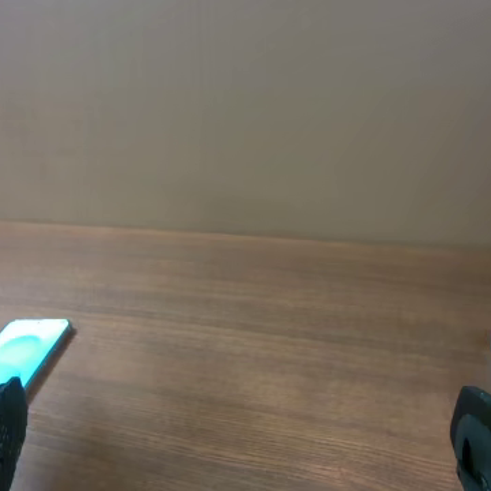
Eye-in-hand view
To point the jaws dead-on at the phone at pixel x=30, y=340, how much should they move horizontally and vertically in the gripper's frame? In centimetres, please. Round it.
The alignment correction needed for the phone at pixel x=30, y=340 in the gripper's frame is 20 centimetres left and 19 centimetres down.

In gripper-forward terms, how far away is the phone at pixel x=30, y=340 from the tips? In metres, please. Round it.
Along the gripper's pointing direction, the phone at pixel x=30, y=340 lies ahead of the fingertips by 0.27 metres.

